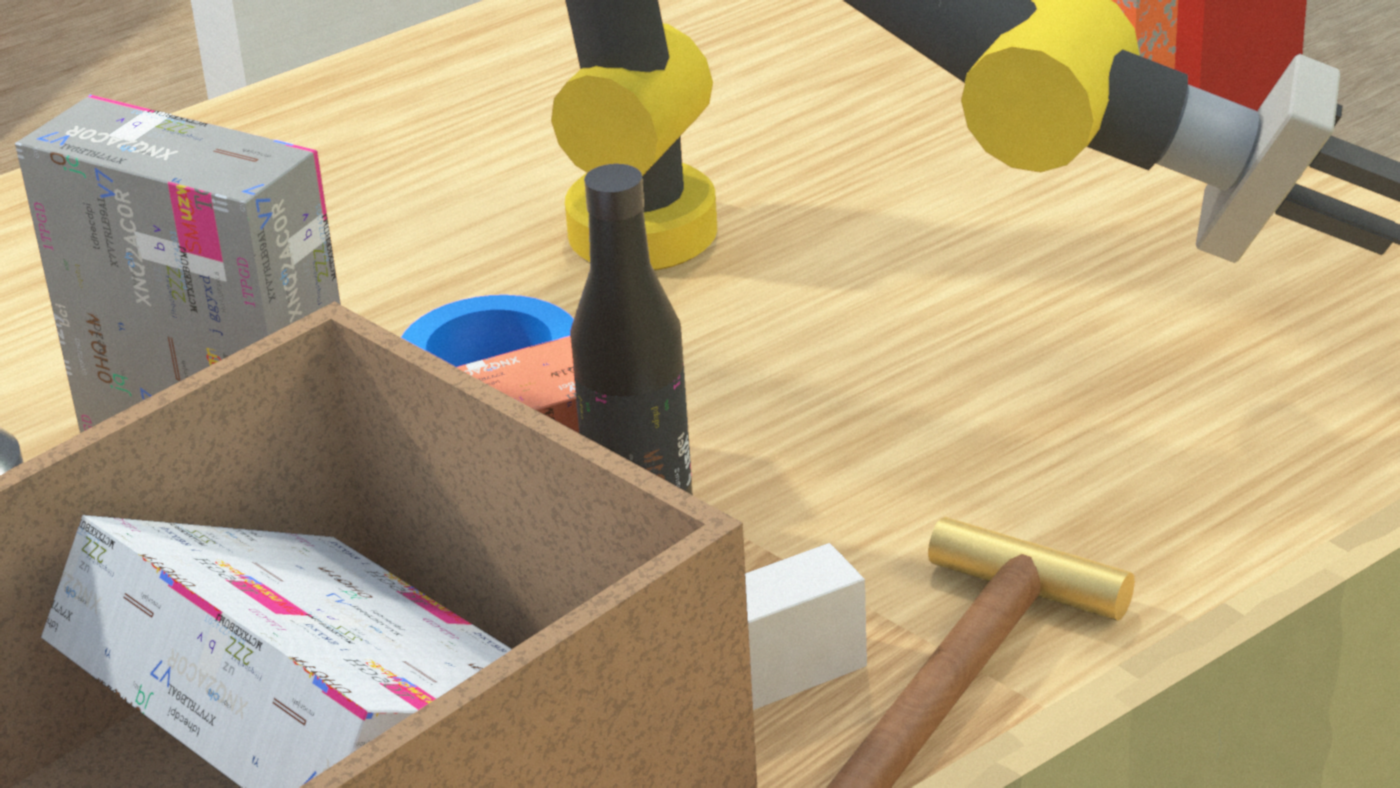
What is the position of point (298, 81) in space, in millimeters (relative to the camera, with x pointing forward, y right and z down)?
(1990, -304, -236)

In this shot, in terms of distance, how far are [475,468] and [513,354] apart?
0.181 meters

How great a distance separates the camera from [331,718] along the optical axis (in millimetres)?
1156

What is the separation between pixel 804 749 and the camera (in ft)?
4.364

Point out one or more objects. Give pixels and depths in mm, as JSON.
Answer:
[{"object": "bottle", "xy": [628, 337], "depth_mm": 1383}, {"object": "box", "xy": [256, 641], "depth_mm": 1190}]

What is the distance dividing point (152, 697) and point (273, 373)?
8.02 inches

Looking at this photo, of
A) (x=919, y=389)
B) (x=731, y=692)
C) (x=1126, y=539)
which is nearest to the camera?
(x=731, y=692)

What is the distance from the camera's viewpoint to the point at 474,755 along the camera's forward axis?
112.9cm

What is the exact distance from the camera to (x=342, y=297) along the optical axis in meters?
1.725

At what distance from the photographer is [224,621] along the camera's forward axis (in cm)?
120.5

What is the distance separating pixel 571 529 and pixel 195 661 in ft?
0.643

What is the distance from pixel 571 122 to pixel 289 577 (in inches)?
19.16

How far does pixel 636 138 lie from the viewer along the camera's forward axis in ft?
5.494

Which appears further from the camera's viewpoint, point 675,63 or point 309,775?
point 675,63

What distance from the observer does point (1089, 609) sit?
4.588ft

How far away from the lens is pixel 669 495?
122.8 centimetres

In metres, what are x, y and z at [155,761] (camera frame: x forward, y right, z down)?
(1.345, -0.278, 0.188)

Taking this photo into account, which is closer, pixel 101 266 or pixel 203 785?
pixel 203 785
